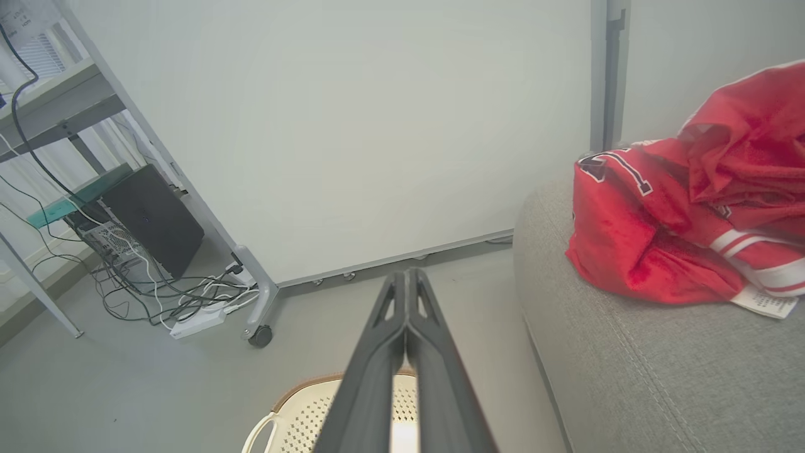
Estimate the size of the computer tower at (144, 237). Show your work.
True size: about 46.1 cm
Edge pixels: (107, 189), (176, 277)
Size in the image = sqrt((176 - 107)^2 + (277 - 189)^2) = 112 px
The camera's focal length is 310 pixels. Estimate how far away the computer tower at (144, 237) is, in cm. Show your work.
Depth = focal length * true size / size in the image = 310 * 46.1 / 112 = 127.6 cm
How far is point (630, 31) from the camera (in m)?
0.579
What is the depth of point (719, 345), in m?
0.204
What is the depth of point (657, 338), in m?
0.233
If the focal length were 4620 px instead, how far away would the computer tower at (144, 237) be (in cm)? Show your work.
Depth = focal length * true size / size in the image = 4620 * 46.1 / 112 = 1901.6 cm
